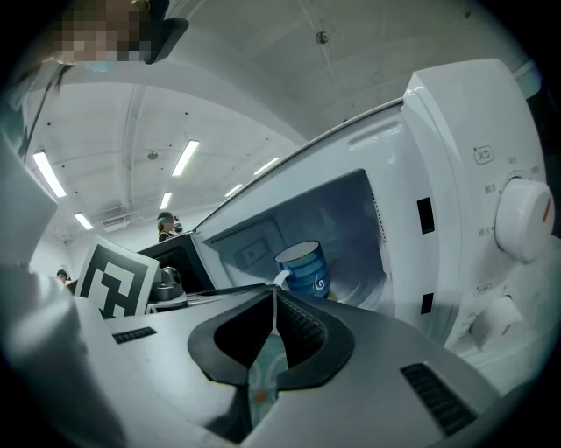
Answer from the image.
Operator: Kindly provide the distance between the spot at pixel (x=360, y=313) and the spot at pixel (x=294, y=283). (in cm) Digits only.
Robot: 11.9
Operator: Distance of the spot at pixel (x=227, y=116) from the lens, in cm? Digits only.
Robot: 243.4
Operator: Hey, which is nearer the camera, the spot at pixel (x=237, y=248) or the spot at pixel (x=234, y=141)?
Robot: spot at pixel (x=237, y=248)
Operator: Please tell me the depth of the spot at pixel (x=320, y=116) as seen from the camera. (in cm) Digits only.
Robot: 294.6
